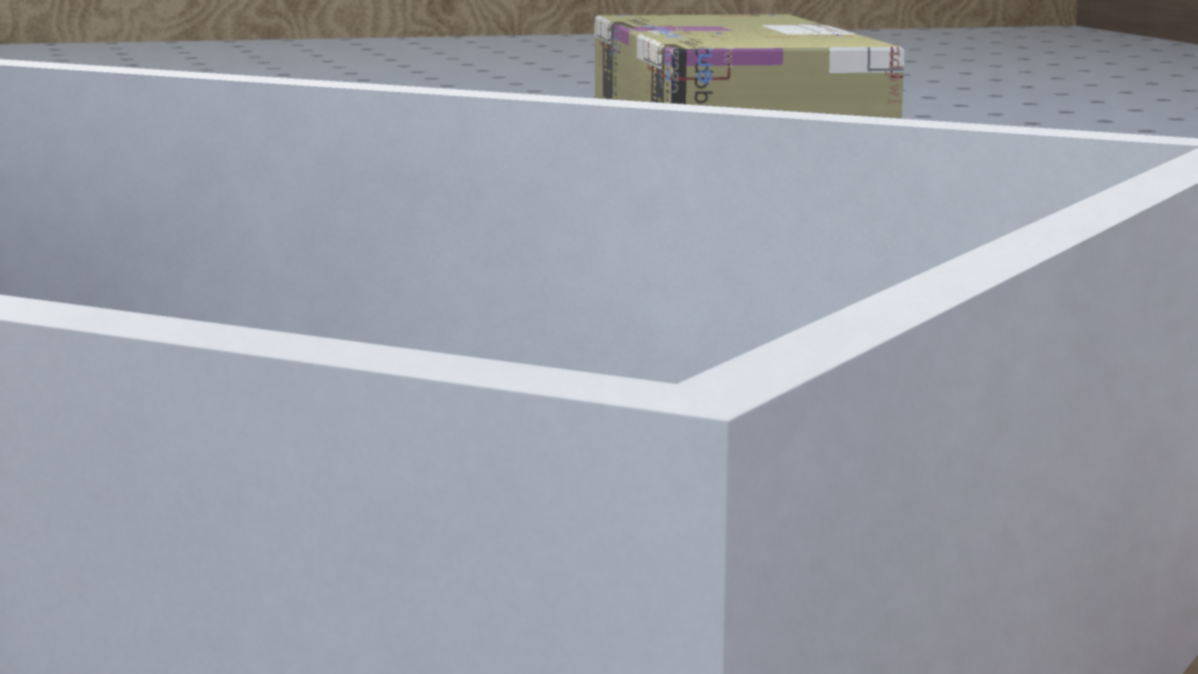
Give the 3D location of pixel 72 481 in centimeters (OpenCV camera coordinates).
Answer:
(-5.0, 1.4, 21.0)

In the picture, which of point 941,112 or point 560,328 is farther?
point 941,112

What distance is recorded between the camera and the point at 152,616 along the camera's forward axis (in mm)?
209

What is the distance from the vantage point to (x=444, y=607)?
0.192 m

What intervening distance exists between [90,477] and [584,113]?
19.8cm

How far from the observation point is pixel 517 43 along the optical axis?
55.53 inches

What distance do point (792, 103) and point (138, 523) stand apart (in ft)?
1.309

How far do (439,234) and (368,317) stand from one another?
0.024 meters

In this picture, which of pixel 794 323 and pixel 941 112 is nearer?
pixel 794 323

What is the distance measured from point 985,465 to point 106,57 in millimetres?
1126

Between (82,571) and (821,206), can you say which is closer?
(82,571)

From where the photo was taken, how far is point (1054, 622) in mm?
265

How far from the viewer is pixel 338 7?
1.434m

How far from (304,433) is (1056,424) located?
0.327 feet

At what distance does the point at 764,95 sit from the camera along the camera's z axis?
0.585 meters

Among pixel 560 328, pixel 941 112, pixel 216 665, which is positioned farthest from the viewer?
pixel 941 112

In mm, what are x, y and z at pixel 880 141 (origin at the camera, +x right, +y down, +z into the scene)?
(47, -33, 369)

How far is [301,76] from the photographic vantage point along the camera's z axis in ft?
3.927

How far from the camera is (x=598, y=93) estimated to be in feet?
2.274

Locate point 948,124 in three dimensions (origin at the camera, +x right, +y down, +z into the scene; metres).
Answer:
(0.058, -0.036, 0.369)

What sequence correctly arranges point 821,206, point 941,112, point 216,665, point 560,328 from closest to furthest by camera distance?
point 216,665 < point 821,206 < point 560,328 < point 941,112

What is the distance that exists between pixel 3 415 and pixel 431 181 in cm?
20.5

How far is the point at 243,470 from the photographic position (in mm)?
200
